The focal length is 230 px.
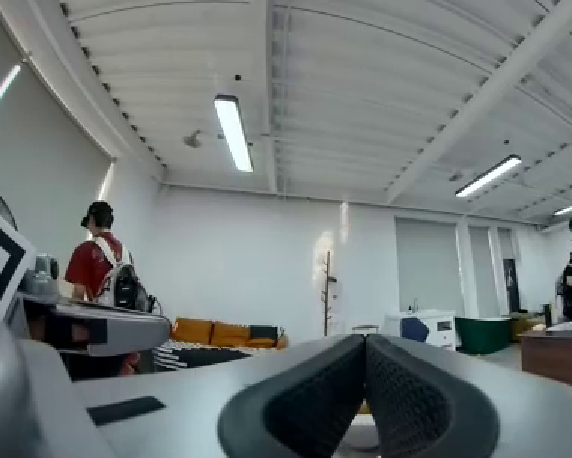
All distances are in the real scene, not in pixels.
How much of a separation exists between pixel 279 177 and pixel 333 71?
2.087 m

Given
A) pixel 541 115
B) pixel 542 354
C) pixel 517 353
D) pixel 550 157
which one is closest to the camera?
pixel 542 354

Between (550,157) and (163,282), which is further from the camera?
(163,282)

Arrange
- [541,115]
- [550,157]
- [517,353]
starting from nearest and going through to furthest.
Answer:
[541,115]
[550,157]
[517,353]

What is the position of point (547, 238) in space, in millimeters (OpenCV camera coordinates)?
(5881, 297, 2981)

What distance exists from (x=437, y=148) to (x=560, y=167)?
2.354 m

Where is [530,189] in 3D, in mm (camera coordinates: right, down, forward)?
(4136, -709, 2402)

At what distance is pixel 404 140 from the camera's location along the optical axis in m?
2.329

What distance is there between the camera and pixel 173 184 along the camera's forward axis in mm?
3943

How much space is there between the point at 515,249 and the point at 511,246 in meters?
0.175

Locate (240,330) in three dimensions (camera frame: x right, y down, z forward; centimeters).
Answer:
(-69.3, 140.5, 319.2)

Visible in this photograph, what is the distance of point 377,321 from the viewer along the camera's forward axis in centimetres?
325.2

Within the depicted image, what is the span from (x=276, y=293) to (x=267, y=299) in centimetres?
16.2

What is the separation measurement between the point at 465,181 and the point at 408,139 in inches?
61.20

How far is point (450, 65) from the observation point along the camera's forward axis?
1263 mm

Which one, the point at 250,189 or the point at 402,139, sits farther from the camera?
the point at 250,189

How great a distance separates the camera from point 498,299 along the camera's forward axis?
3.167 m

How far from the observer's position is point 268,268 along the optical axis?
3.617 m

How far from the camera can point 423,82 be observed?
151.2cm

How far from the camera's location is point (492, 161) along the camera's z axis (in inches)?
86.58

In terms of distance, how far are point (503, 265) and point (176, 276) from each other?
20.245 feet

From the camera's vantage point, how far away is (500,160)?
2110mm

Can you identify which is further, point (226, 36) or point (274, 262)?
point (274, 262)
